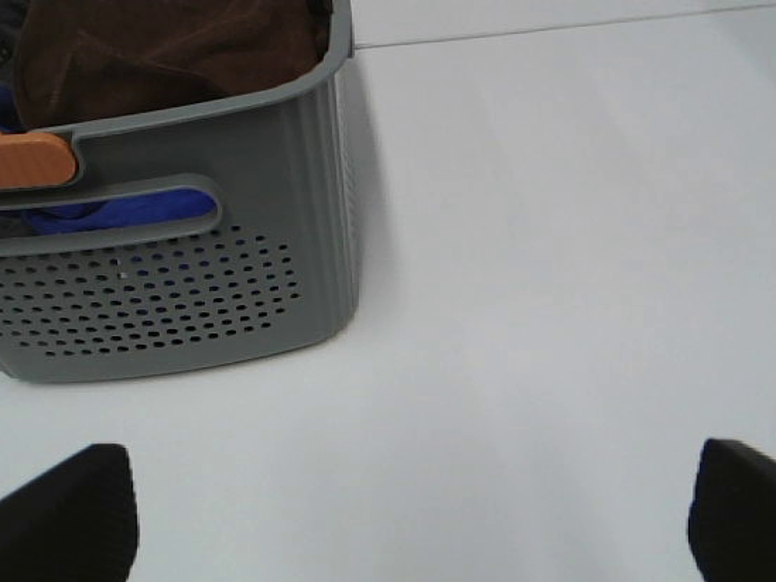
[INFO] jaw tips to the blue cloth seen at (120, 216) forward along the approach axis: 9 inches
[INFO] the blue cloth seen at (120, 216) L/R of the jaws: left
